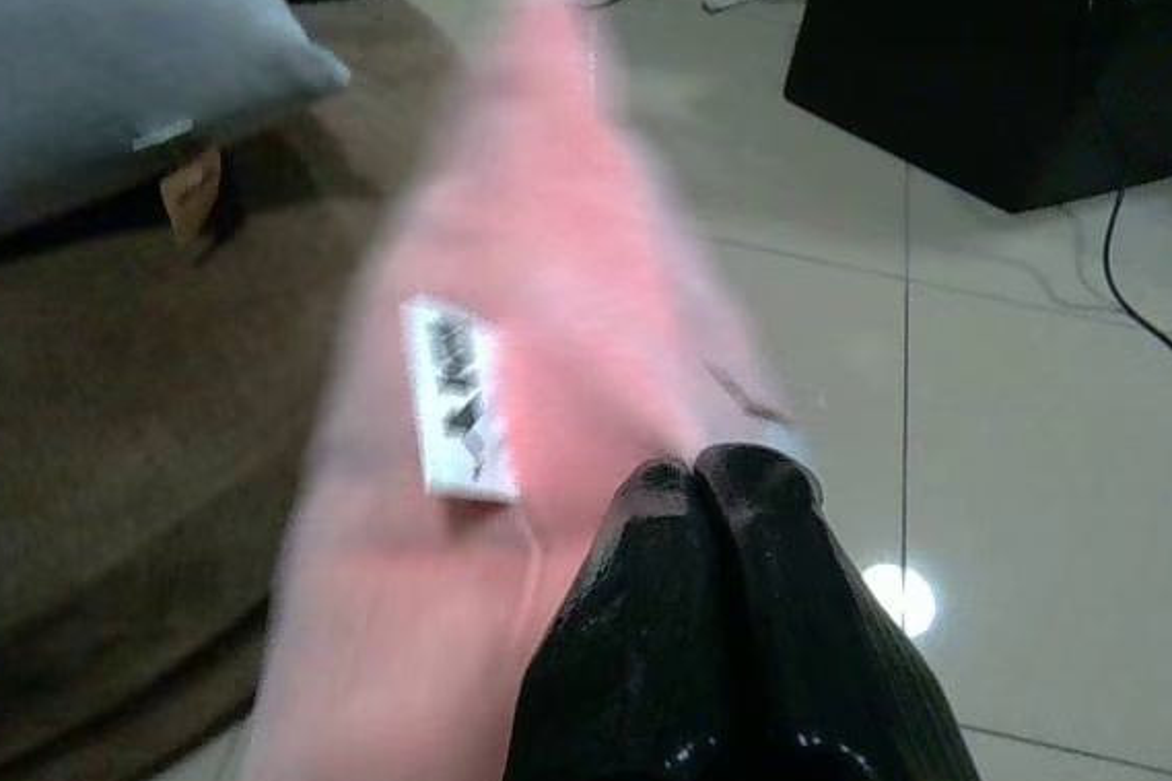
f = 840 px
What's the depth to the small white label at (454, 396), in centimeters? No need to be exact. 13 centimeters.
